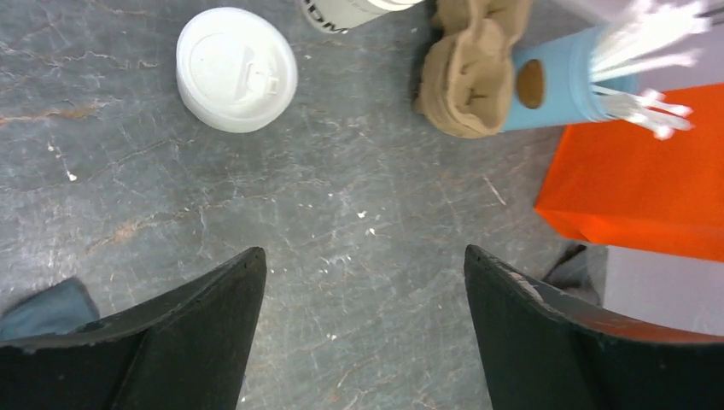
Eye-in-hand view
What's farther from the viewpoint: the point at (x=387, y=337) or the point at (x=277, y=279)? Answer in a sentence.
The farther one is the point at (x=387, y=337).
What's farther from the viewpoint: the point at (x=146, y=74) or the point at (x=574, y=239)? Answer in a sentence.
The farther one is the point at (x=574, y=239).
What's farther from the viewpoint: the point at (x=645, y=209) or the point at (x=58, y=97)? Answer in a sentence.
The farther one is the point at (x=645, y=209).
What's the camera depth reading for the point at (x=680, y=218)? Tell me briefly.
Looks like 45 cm.
